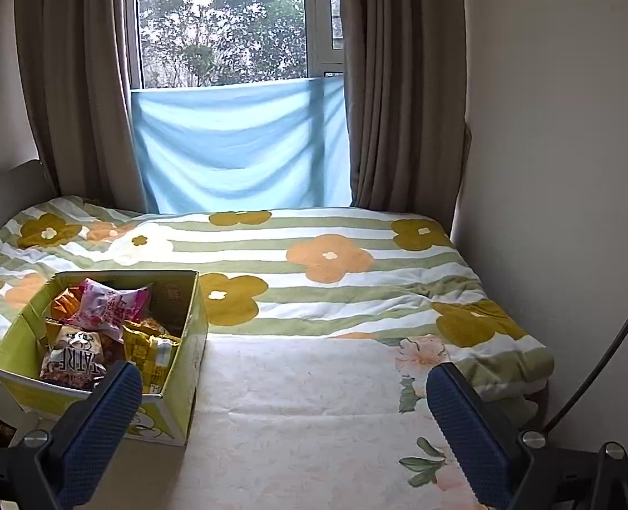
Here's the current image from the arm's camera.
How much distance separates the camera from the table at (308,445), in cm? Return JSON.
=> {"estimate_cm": 40.0}
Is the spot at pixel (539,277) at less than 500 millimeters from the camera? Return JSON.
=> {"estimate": false}
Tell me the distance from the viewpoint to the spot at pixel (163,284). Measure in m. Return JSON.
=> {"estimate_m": 0.533}
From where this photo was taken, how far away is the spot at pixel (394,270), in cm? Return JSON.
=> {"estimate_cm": 110.1}
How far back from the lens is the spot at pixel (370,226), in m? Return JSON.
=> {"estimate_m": 1.353}
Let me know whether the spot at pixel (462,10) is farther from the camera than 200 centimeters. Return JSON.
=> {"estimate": false}
